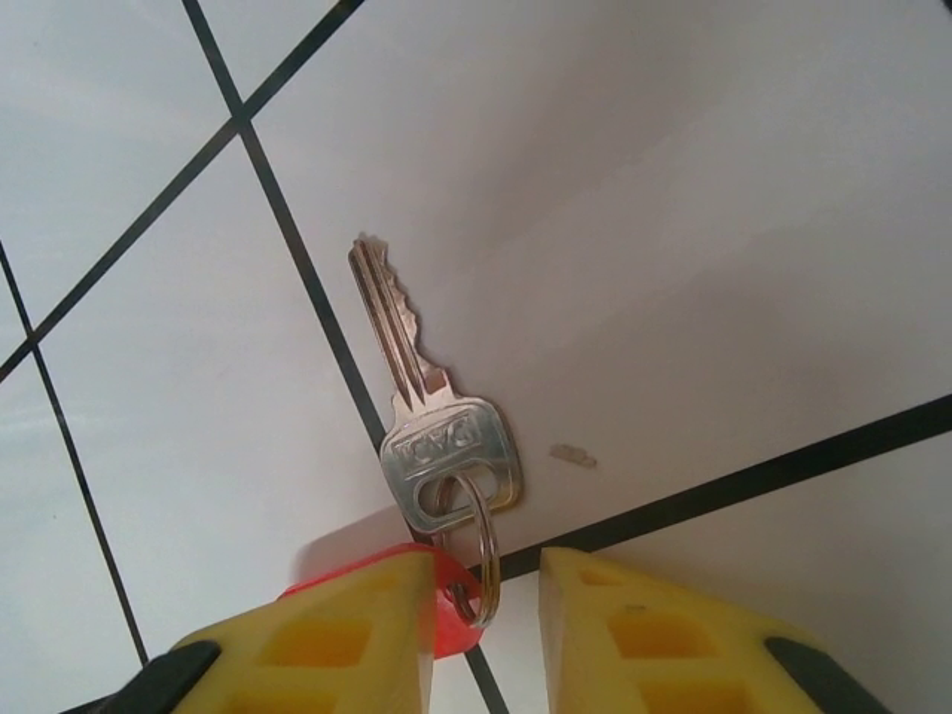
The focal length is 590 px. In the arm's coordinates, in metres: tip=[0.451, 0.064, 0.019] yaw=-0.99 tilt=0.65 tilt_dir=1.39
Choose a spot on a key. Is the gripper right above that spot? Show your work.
Key: at (432, 432)
Going straight down, the gripper lands at: (500, 571)
Error right in the picture ~ -0.013 m
Error up in the picture ~ 0.023 m
Picture right, in the arm's axes = (cos(yaw), sin(yaw)) = (cos(-0.99), sin(-0.99)) = (0.549, -0.836)
Picture up, in the arm's axes = (-sin(yaw), cos(yaw)) = (0.836, 0.549)
Move = error right * picture right + error up * picture up = -0.013 * (0.549, -0.836) + 0.023 * (0.836, 0.549) = (0.012, 0.023) m
New position = tip + move = (0.451, 0.064) + (0.012, 0.023) = (0.463, 0.087) m
Length of the move = sqrt(0.012**2 + 0.023**2) = 0.026 m
Lined up (within 0.02 m)? 0.026 >= 0.02, so no
